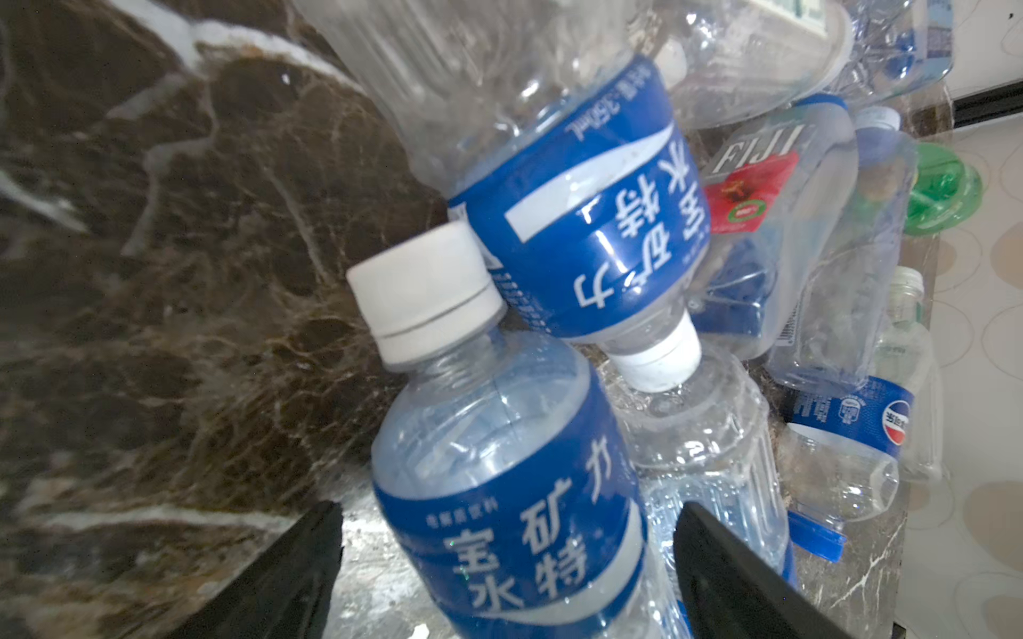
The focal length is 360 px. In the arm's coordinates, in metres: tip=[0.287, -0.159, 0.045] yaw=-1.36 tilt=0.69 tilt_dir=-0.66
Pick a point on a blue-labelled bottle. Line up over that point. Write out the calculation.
Blue-labelled bottle: at (486, 442)
Going straight down, the gripper lands at: (504, 526)
Gap right in the image: about -0.016 m
Gap up in the image: about 0.030 m
Image right, in the arm's axes = (cos(yaw), sin(yaw)) = (cos(-1.36), sin(-1.36)) = (0.209, -0.978)
Image up, in the arm's axes = (-sin(yaw), cos(yaw)) = (0.978, 0.209)
Move = gap right * image right + gap up * image up = -0.016 * (0.209, -0.978) + 0.030 * (0.978, 0.209) = (0.026, 0.022) m
Goal = tip + move = (0.287, -0.159) + (0.026, 0.022) = (0.313, -0.137) m
Distance to move = sqrt(0.026^2 + 0.022^2) = 0.034 m
Lined up already (within 0.02 m)? 0.034 >= 0.02, so no
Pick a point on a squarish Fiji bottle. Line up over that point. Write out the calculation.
Squarish Fiji bottle: at (776, 182)
Going straight down, the gripper lands at: (504, 526)
Gap right in the image: about 0.114 m
Gap up in the image: about 0.097 m
Image right, in the arm's axes = (cos(yaw), sin(yaw)) = (cos(-1.36), sin(-1.36)) = (0.209, -0.978)
Image up, in the arm's axes = (-sin(yaw), cos(yaw)) = (0.978, 0.209)
Move = gap right * image right + gap up * image up = 0.114 * (0.209, -0.978) + 0.097 * (0.978, 0.209) = (0.119, -0.091) m
Goal = tip + move = (0.287, -0.159) + (0.119, -0.091) = (0.406, -0.250) m
Distance to move = sqrt(0.119^2 + (-0.091)^2) = 0.150 m
Lined up already (within 0.02 m)? 0.150 >= 0.02, so no
